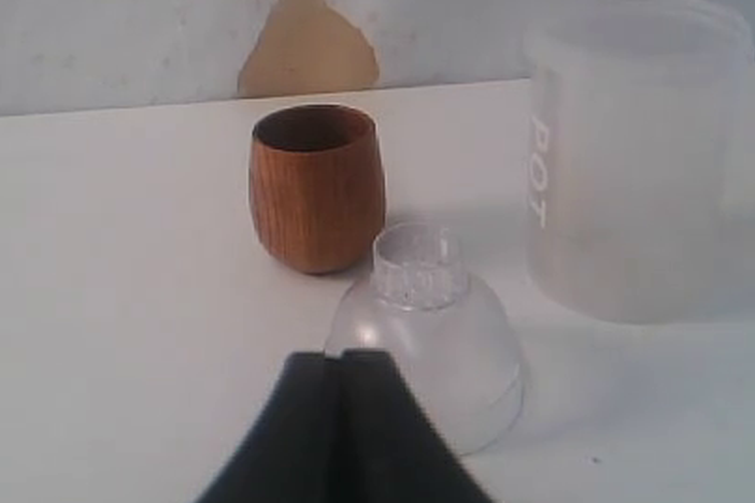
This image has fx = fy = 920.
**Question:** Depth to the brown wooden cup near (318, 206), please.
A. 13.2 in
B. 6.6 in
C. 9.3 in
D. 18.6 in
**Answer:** D

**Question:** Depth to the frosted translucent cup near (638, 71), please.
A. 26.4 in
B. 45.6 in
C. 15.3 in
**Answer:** C

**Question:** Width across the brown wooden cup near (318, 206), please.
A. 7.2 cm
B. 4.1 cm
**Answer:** A

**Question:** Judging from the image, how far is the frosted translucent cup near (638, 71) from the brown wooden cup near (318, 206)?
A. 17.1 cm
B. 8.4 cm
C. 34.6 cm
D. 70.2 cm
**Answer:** A

